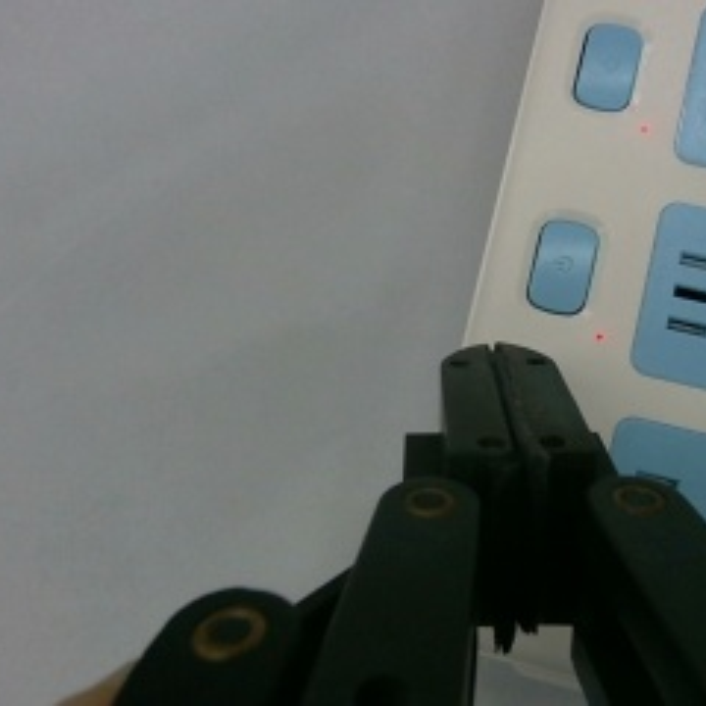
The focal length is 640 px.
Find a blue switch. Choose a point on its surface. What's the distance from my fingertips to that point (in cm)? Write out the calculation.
Where the fingertips would meet: at (495, 395), depth ≈ 11.4 cm
Blue switch: at (613, 42), depth ≈ 12.7 cm
Ahead = object depth − fingertip depth = 12.7 − 11.4 = 1.3 cm
Right of the fingertips ≈ 2.5 cm
Down from the fingertips ≈ -7.0 cm
Straight-line distance = √(ahead² + right² + down²) = √(1.3² + 2.5² + (-7.0)²) = 7.5 cm
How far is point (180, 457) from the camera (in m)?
0.16
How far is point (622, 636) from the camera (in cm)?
6.6
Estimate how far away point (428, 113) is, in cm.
16.1
